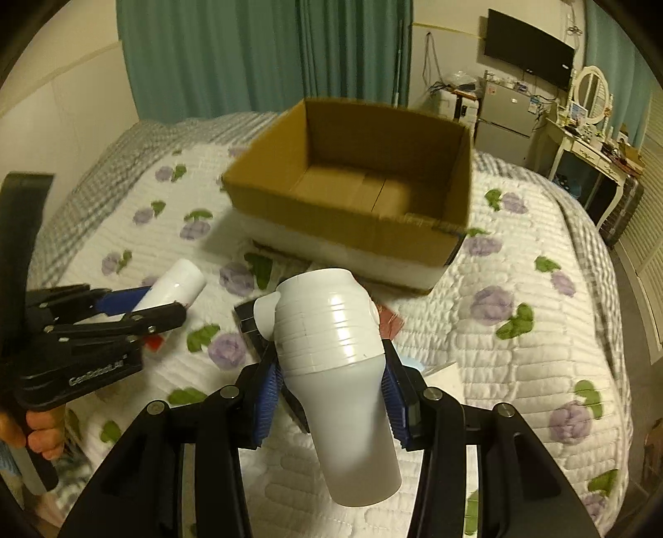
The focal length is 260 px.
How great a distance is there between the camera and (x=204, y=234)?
1.006 feet

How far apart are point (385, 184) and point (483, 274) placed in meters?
0.18

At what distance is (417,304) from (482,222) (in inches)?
6.10

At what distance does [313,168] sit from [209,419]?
1.180 feet

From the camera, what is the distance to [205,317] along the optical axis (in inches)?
9.58

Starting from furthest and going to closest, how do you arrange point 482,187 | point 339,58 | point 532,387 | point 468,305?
point 339,58 > point 482,187 > point 468,305 > point 532,387

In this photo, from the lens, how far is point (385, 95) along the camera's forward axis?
5.528 ft

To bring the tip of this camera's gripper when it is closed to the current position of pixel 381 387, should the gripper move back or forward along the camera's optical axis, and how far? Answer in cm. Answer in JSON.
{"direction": "back", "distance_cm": 3.9}

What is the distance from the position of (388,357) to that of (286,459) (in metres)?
0.13

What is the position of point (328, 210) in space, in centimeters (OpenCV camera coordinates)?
(-0.2, -4.8, 18.1)

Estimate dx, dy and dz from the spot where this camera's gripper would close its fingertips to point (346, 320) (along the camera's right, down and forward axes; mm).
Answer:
(4, -22, -42)

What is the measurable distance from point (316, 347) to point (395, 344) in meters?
0.16

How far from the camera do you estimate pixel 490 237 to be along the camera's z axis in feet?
0.87

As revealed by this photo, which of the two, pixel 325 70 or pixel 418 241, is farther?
pixel 325 70

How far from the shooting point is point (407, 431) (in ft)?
0.21

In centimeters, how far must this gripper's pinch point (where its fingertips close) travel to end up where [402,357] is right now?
11.3

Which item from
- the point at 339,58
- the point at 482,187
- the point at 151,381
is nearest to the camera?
the point at 151,381

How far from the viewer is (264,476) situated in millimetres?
142

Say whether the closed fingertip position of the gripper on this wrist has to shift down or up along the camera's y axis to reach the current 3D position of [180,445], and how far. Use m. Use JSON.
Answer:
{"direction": "down", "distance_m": 0.018}

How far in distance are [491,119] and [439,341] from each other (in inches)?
67.53

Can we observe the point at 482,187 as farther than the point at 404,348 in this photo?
Yes

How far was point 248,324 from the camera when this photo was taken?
0.759 ft

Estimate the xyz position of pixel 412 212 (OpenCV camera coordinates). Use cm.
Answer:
(10.0, -8.0, 29.7)

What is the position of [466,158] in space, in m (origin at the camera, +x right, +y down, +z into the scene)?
(0.141, -0.124, 0.217)

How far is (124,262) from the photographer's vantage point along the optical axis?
0.937 feet

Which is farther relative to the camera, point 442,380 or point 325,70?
point 325,70

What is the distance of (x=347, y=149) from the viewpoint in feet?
1.07
